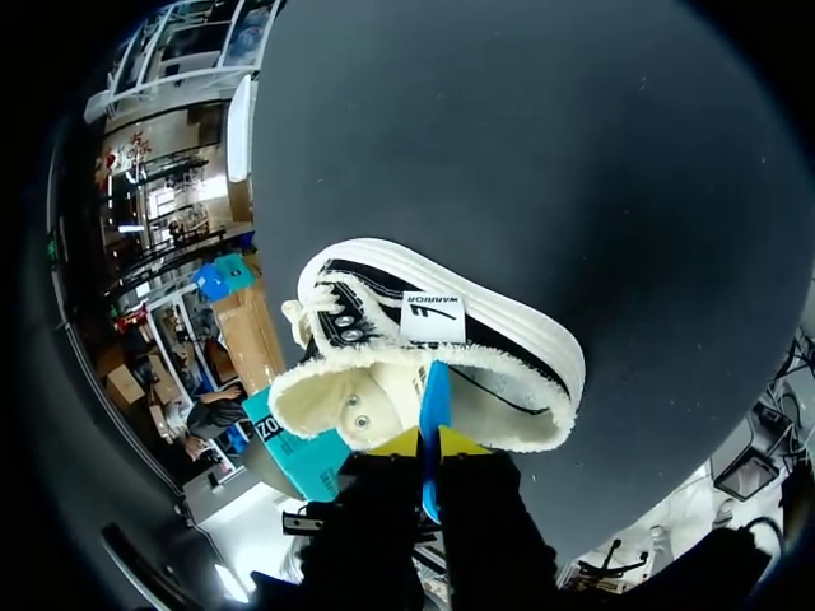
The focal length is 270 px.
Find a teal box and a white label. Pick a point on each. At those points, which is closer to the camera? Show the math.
Teal box: at (310, 461), depth ≈ 41.7 cm
White label: at (431, 315), depth ≈ 14.5 cm
Comparison: 14.5 < 41.7
Closer: white label
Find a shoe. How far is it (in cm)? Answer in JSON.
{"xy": [354, 385], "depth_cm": 18.3}
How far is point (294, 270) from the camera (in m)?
0.35
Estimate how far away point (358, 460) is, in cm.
7.4
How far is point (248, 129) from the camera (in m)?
0.41
